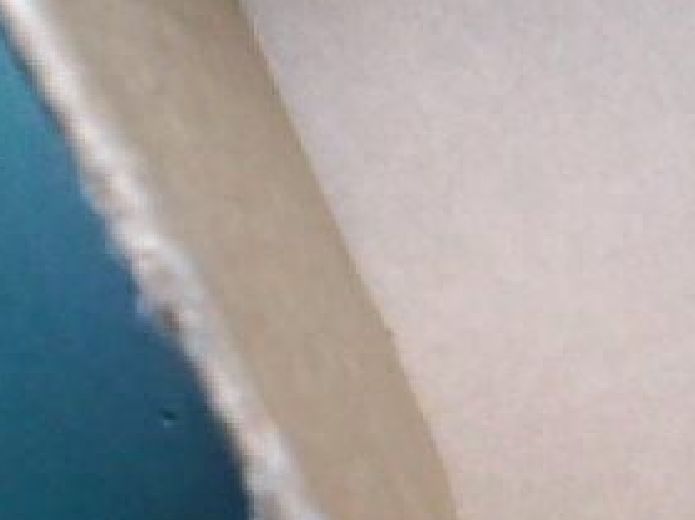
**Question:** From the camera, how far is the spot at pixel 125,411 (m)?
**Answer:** The depth is 0.187m.

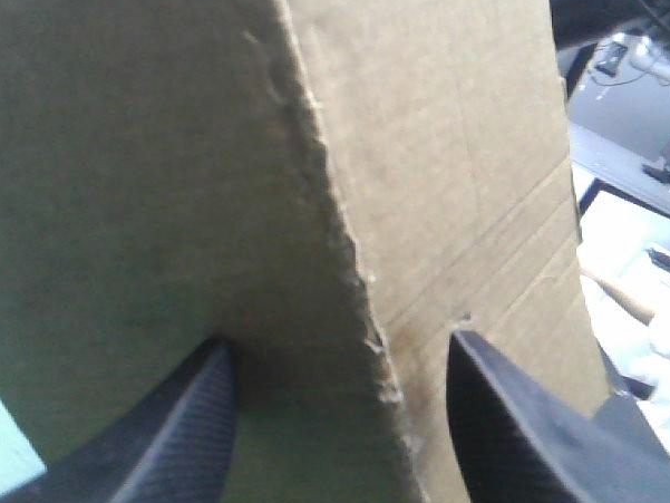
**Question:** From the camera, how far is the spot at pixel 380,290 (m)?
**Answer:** The depth is 0.115m.

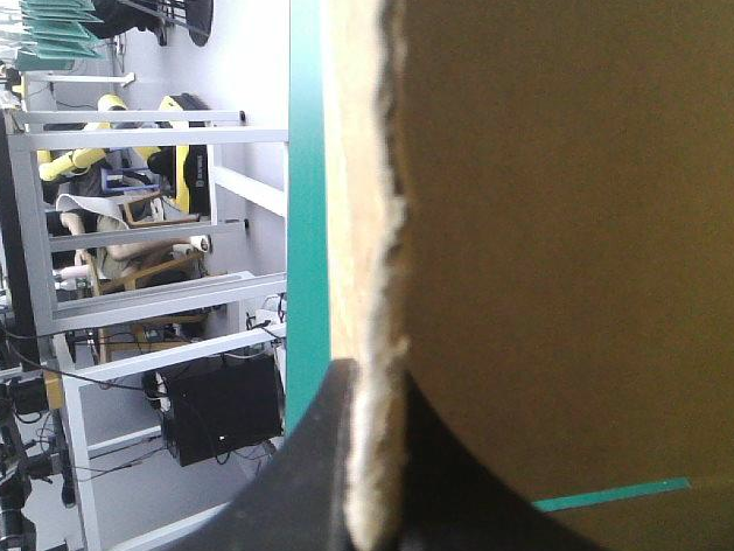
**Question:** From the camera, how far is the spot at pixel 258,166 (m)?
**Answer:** The depth is 2.980m.

